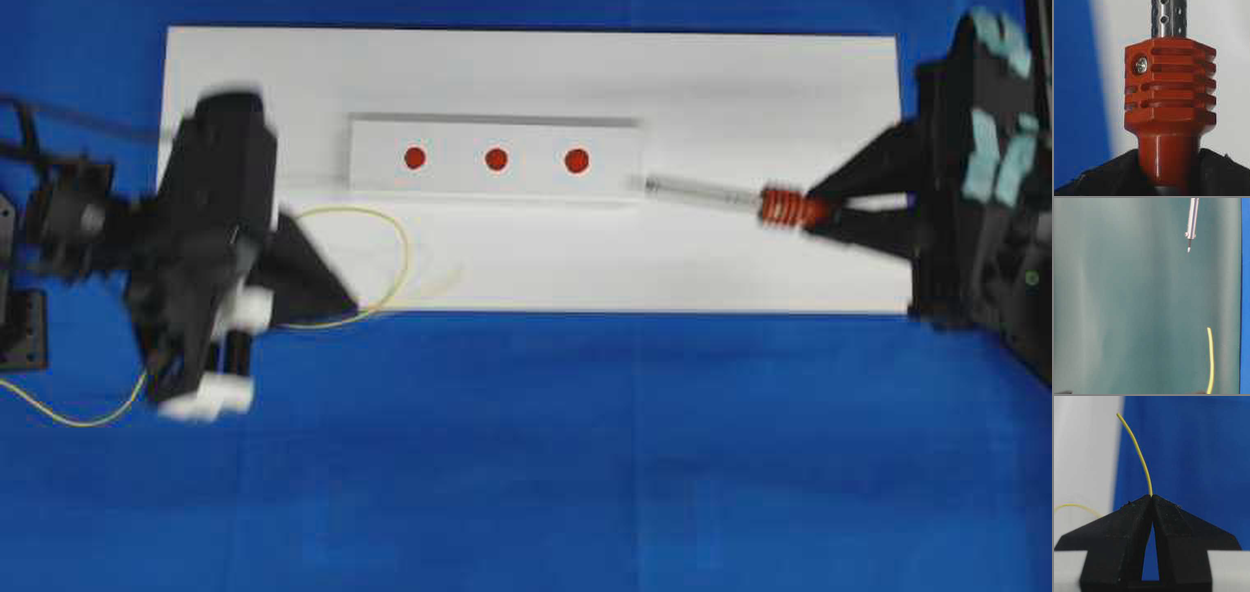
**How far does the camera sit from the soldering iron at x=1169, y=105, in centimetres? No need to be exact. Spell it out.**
Fifteen centimetres.

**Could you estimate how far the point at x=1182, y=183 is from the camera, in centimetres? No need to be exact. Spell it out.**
Fourteen centimetres.

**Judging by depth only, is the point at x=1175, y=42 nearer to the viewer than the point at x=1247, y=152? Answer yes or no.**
Yes.

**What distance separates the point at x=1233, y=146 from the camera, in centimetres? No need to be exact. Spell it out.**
Thirty-one centimetres.

